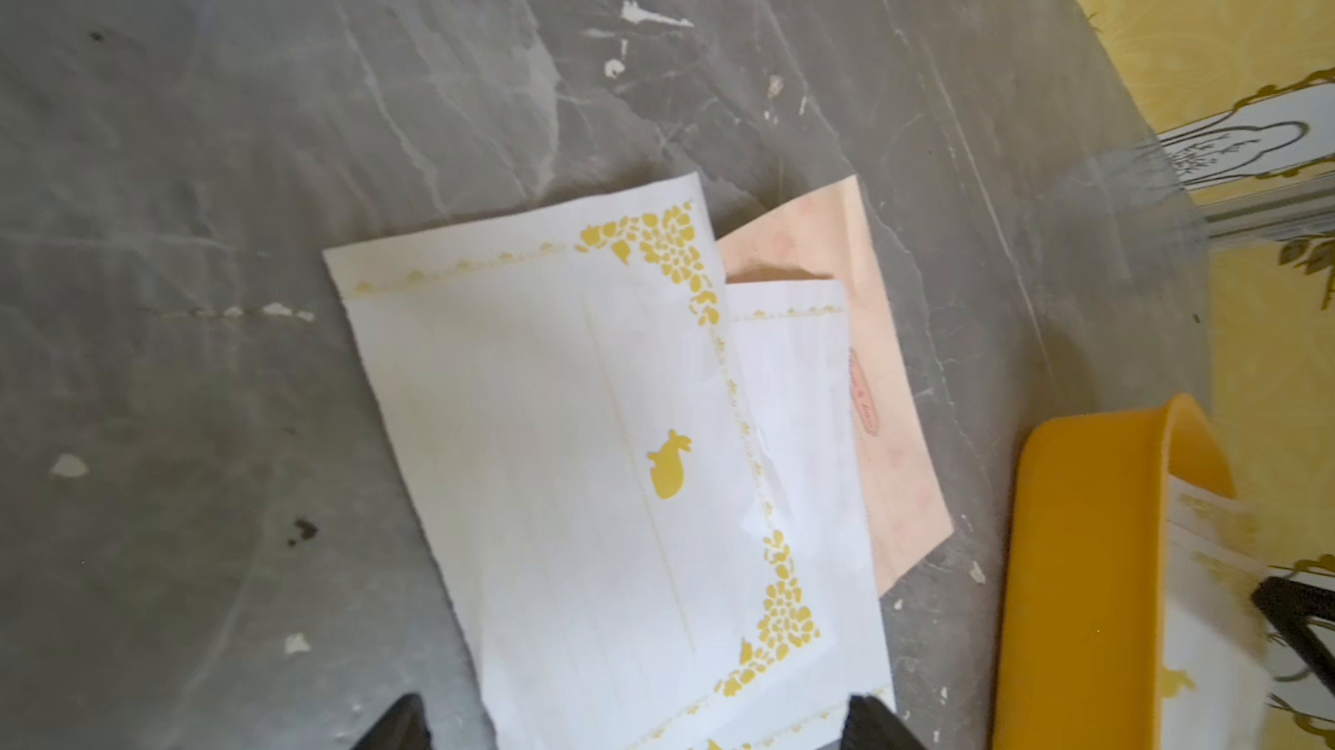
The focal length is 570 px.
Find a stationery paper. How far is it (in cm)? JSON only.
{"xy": [542, 328], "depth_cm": 14.8}
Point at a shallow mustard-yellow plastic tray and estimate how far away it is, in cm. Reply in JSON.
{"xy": [1078, 703], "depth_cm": 24.4}
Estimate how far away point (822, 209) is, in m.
0.19
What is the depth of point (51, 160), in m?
0.10
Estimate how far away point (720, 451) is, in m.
0.17
